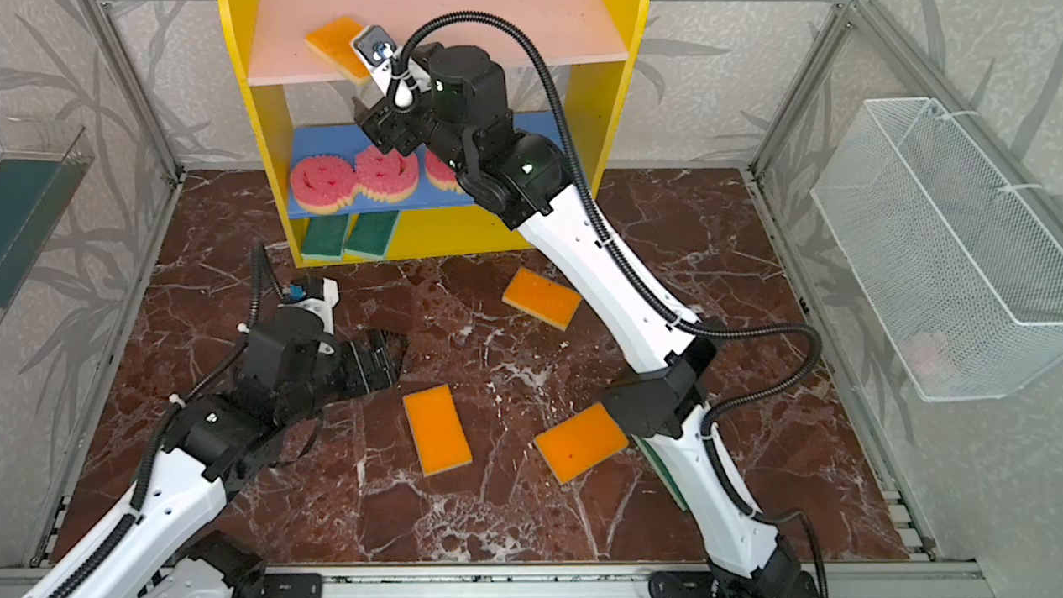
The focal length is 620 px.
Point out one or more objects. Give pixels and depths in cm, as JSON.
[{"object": "green sponge", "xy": [370, 238], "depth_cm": 109.5}, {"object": "green sponge near shelf", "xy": [324, 234], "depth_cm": 109.7}]
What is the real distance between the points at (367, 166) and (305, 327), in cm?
43.9
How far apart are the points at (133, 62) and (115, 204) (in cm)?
24.9
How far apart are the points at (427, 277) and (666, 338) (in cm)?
56.9
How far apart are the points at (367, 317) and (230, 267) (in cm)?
27.1
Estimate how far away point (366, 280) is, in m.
1.073
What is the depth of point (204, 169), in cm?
127.6
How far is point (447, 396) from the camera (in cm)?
91.6
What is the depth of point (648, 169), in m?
1.242
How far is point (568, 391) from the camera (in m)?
0.940
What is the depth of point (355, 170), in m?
0.983
